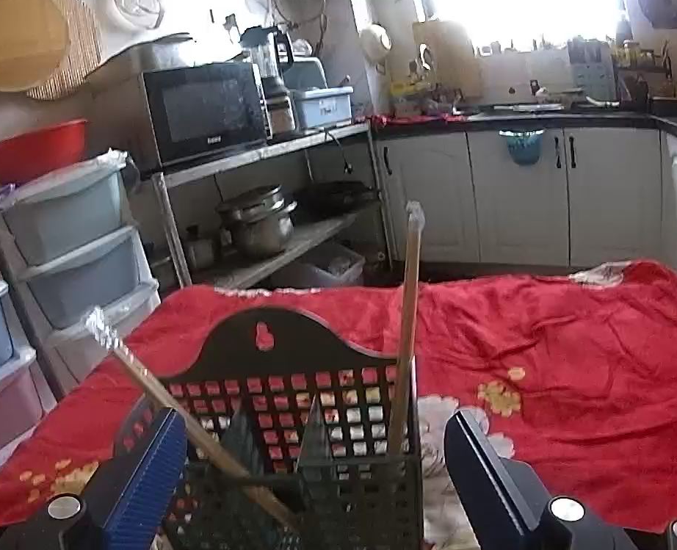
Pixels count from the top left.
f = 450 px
Q: The red flowered cloth at (577, 351) is how far from the camera, in mm? Answer in a sentence.
A: It's about 400 millimeters away.
Q: How far does the camera sit from the black lattice utensil holder at (298, 483), in mm? Answer in a sentence.
A: I'd say 212 millimeters.
Q: Distance of the surface at (366, 108) from the lens, in mm? Tell me briefly.
A: 2185 millimeters from the camera.
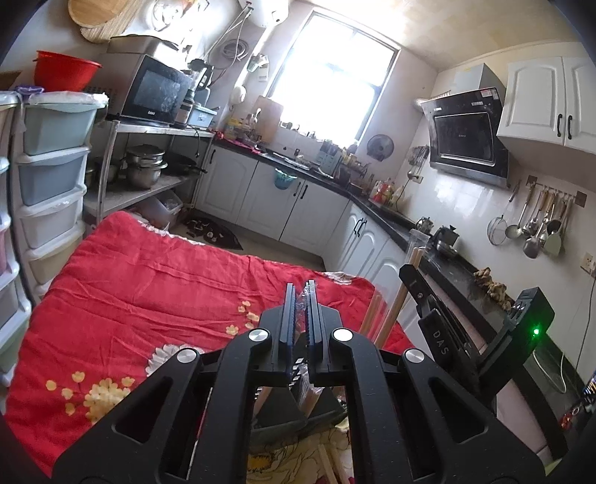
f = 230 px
Q: The red flowered cloth at (148, 282) is how far from the camera, in mm? Answer in a sentence.
A: It's about 350 millimeters away.
Q: How far does the camera sit from the black slotted basket at (282, 420), in mm? Answer in a sentence.
A: I'd say 163 millimeters.
Q: Distance of the surface at (360, 191) from the lens, in mm? Tell me briefly.
A: 2092 millimeters from the camera.
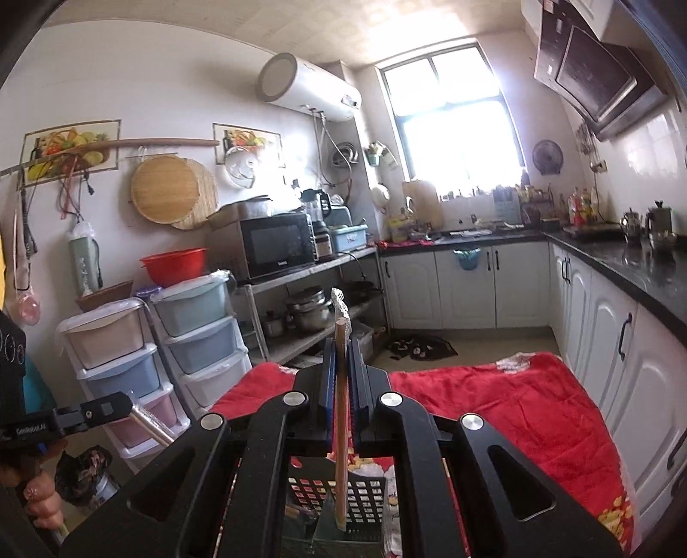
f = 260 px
Q: The metallic shaft at (150, 423) is how far from the camera, in mm? Answer in a sentence.
A: It's about 138 millimeters away.
Q: How far does the camera sit from the black perforated holder at (361, 507), in mm? Answer in a sentence.
A: I'd say 207 millimeters.
Q: Distance of the surface at (302, 328) from the lens, in mm? Tell me briefly.
A: 1412 millimeters from the camera.
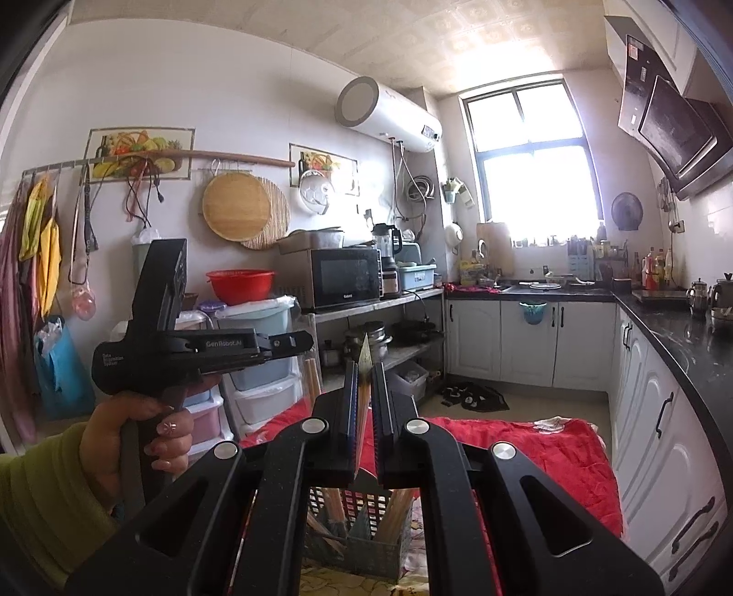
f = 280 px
Q: The surface at (168, 378) is how far from the camera, in mm? Answer in a sentence.
A: It's about 143 millimeters away.
Q: How far does the camera sit from the surface at (534, 262), in mm? Answer in a sentence.
A: I'd say 1990 millimeters.
Q: Distance of the flat wooden spatula at (364, 367) from the lens, in mm? Tell me briefly.
A: 128 millimeters from the camera.
